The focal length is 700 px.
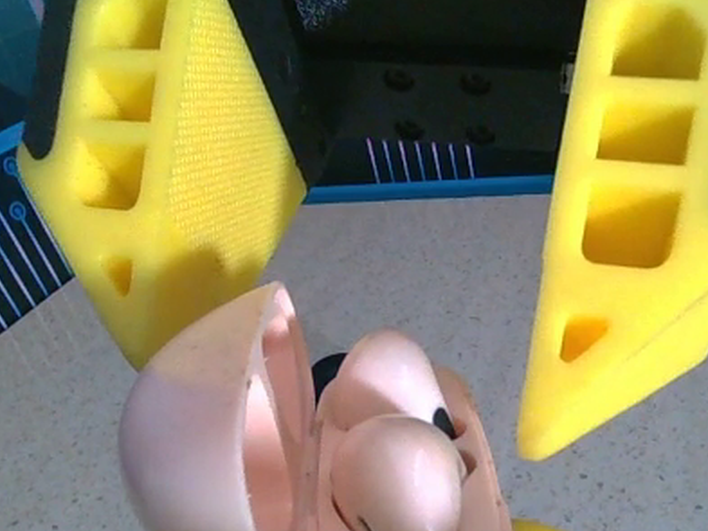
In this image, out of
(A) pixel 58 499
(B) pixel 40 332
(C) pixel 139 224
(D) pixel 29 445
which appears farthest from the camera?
(B) pixel 40 332

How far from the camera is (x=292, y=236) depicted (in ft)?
2.32

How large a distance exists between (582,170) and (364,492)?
0.148 ft

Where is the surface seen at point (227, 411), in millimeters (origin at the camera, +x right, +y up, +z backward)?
(-12, -14, -66)

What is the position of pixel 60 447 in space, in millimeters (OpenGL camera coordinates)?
(-203, -127, -496)

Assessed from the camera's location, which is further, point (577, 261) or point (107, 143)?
point (107, 143)

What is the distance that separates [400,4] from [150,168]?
0.06 m

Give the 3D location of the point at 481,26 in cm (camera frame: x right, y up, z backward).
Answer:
(2.4, 4.4, -13.1)

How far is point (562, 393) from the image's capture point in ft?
0.26

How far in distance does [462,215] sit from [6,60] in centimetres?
45.9

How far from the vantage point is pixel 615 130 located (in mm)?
87

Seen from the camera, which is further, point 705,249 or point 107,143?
point 107,143

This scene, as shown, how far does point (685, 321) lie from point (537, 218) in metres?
0.55

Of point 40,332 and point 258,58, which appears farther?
point 40,332

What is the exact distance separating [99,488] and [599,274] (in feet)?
1.43

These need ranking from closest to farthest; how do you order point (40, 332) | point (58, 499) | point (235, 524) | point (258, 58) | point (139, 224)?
point (235, 524), point (139, 224), point (258, 58), point (58, 499), point (40, 332)

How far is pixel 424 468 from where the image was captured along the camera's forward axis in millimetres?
69

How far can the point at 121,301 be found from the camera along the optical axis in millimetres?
98

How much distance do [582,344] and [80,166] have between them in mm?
74

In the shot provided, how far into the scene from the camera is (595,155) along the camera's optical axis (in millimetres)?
83

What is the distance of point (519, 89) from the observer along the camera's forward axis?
5.41 inches

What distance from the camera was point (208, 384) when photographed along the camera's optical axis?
69 mm

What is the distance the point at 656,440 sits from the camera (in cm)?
35.9
